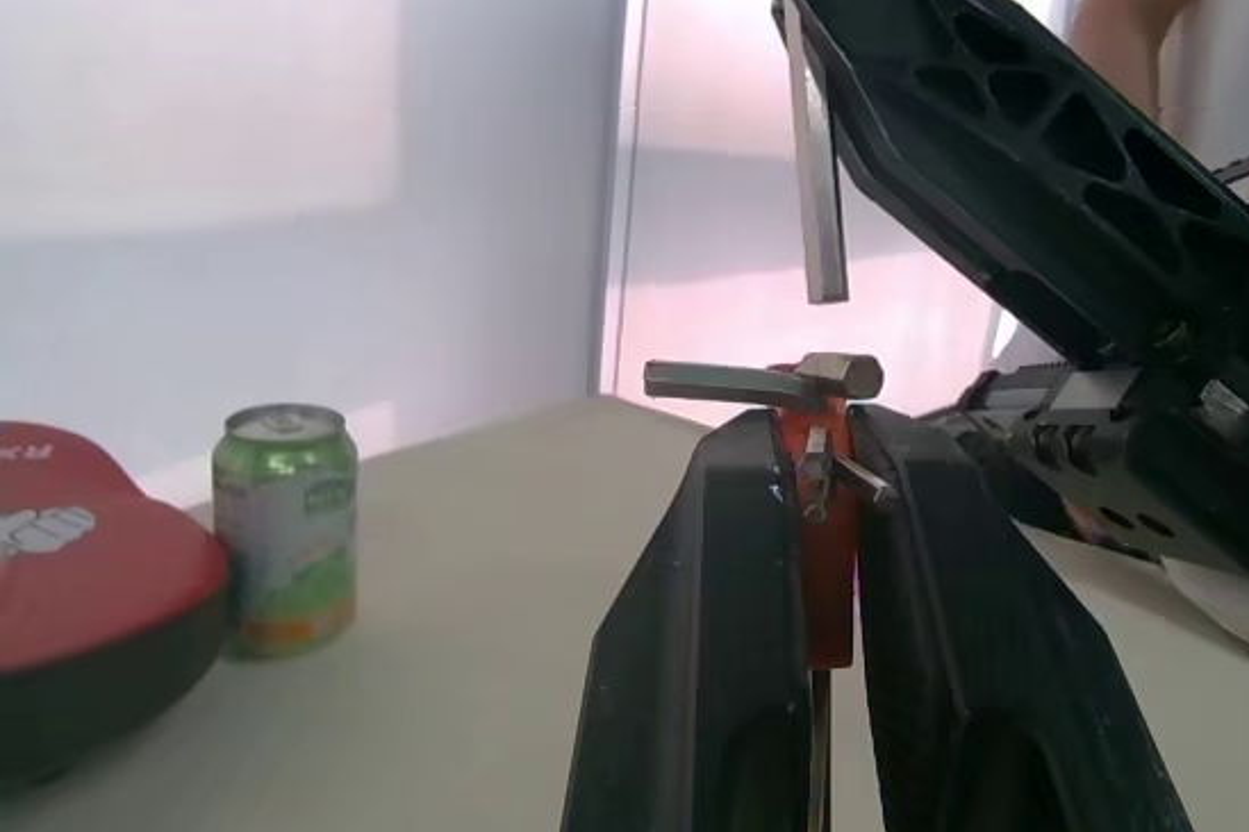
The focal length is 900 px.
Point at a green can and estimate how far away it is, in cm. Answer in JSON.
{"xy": [285, 458], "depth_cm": 42.5}
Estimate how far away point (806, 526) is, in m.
0.09
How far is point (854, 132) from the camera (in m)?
0.11
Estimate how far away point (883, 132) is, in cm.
10.3
